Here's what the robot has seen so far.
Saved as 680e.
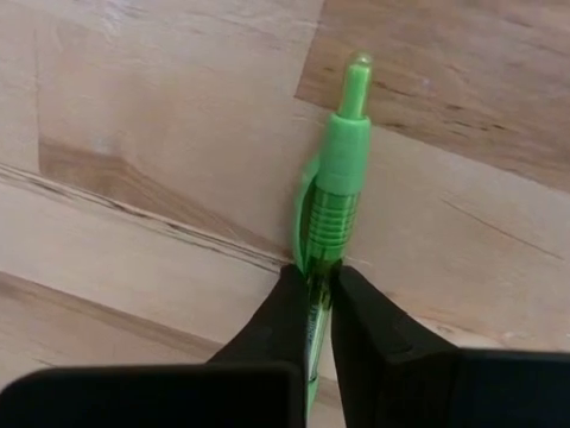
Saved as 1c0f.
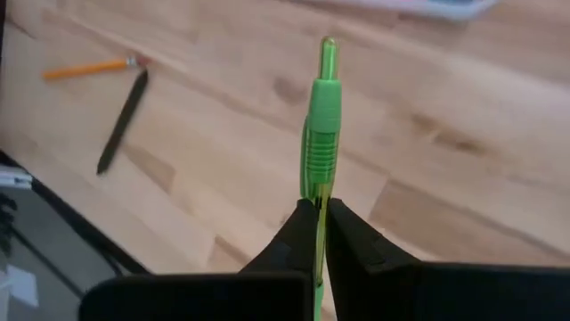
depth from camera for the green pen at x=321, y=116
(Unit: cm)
Approx. 9.4cm.

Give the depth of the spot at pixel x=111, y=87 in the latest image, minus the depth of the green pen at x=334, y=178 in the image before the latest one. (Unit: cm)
24.5cm.

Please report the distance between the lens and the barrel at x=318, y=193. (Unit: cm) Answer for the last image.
Approx. 10.0cm.

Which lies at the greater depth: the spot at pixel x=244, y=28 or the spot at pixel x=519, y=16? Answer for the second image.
The spot at pixel x=244, y=28.

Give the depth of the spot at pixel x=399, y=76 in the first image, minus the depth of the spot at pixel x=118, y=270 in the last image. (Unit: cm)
-28.0cm.

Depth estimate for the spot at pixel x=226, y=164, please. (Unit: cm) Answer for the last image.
Approx. 27.3cm.

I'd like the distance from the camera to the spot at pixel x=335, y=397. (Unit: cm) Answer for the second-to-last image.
Approx. 11.3cm.

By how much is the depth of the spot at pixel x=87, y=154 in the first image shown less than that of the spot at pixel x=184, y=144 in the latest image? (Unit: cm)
20.5cm.

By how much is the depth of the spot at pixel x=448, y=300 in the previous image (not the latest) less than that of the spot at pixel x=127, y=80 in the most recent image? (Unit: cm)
21.7cm.

